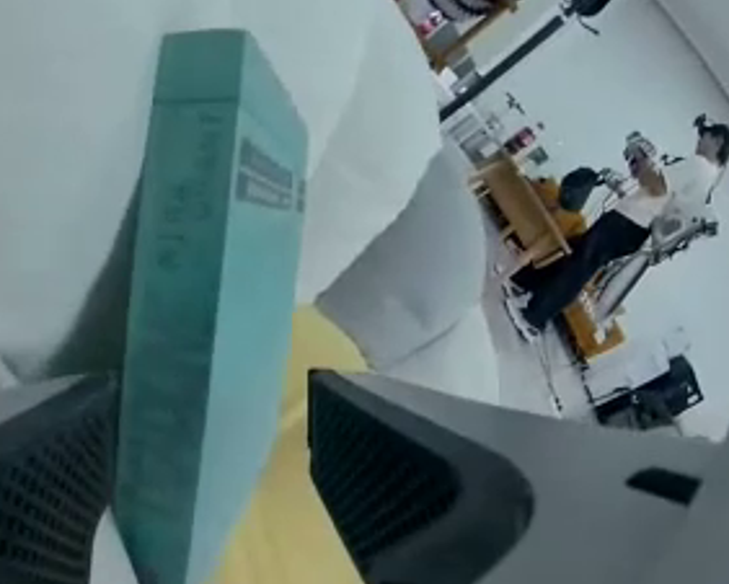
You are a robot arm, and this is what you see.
From where this photo was taken, how far away is the book at column 205, row 280?
(A) 2.3 cm
(B) 4.1 cm
(C) 7.2 cm
(D) 12.9 cm
=> (D)
From where this photo was taken, how far away is the surface at column 314, row 241?
(A) 44.4 cm
(B) 75.8 cm
=> (A)
From where this photo was taken, how far away is the surface at column 520, row 213?
(A) 211.6 cm
(B) 144.3 cm
(C) 310.4 cm
(D) 455.1 cm
=> (B)
From where this photo was taken, how far away is the surface at column 448, row 112?
(A) 104.1 cm
(B) 284.0 cm
(C) 172.0 cm
(D) 63.1 cm
=> (C)
From where this photo was taken, how far away is the surface at column 507, row 99?
(A) 719.5 cm
(B) 178.4 cm
(C) 358.3 cm
=> (C)
From where this photo was taken, how far away is the surface at column 533, row 151?
(A) 156.9 cm
(B) 230.0 cm
=> (A)
The surface at column 164, row 213 or the surface at column 102, row 55, which one's closer?
(A) the surface at column 164, row 213
(B) the surface at column 102, row 55
=> (B)
